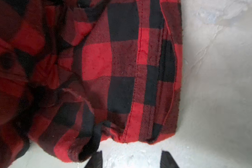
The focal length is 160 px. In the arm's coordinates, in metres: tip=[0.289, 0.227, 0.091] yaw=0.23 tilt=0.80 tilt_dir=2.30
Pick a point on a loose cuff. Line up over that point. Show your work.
Loose cuff: at (142, 56)
Going straight down, the gripper lands at: (158, 144)
Error right in the picture ≈ -0.008 m
Error up in the picture ≈ 0.077 m
Picture right, in the arm's axes = (cos(yaw), sin(yaw)) = (cos(0.23), sin(0.23)) = (0.974, 0.228)
Picture up, in the arm's axes = (-sin(yaw), cos(yaw)) = (-0.228, 0.974)
Move = error right × picture right + error up × picture up = -0.008 × (0.974, 0.228) + 0.077 × (-0.228, 0.974) = (-0.025, 0.073) m
Target = tip + move = (0.289, 0.227) + (-0.025, 0.073) = (0.264, 0.300) m
Distance to move = √((-0.025)² + 0.073²) = 0.077 m
Already lined up (within 0.02 m)? 0.077 ≥ 0.02, so no
